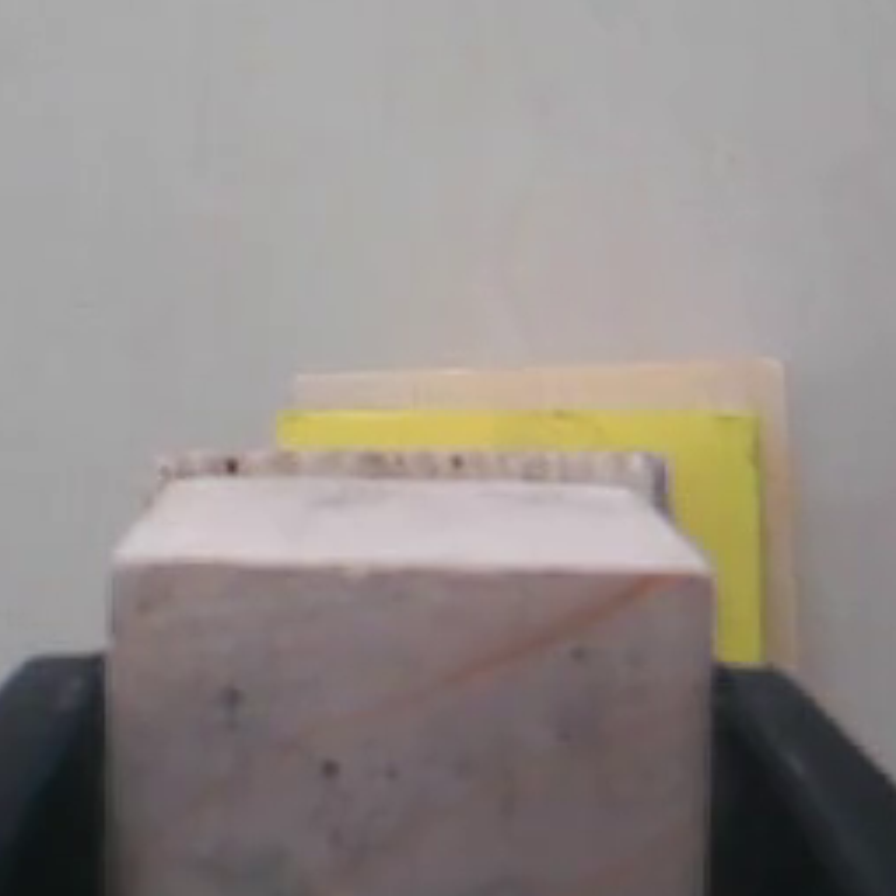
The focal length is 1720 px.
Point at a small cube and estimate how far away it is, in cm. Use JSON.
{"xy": [414, 708], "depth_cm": 11.0}
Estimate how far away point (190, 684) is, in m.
0.106
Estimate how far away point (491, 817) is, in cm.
9.3
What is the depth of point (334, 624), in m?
0.106
